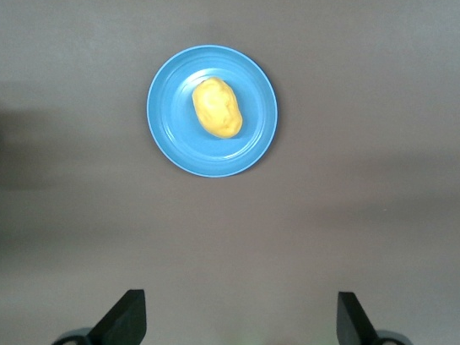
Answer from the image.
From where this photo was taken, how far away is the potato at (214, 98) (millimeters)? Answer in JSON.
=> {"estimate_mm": 461}
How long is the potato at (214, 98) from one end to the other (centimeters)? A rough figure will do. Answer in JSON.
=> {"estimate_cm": 9}
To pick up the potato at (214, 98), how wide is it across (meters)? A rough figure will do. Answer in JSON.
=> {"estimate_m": 0.06}
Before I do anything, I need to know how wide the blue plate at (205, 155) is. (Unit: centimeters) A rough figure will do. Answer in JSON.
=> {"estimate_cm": 20}
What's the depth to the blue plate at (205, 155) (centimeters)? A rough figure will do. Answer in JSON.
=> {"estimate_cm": 53}
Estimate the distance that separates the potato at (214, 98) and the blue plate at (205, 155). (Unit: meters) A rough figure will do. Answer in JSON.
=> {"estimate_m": 0.10}
